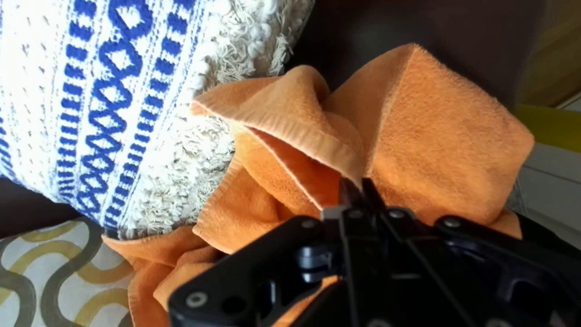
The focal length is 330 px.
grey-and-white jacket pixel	no grey-and-white jacket visible
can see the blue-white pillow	Y
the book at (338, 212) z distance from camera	book not found
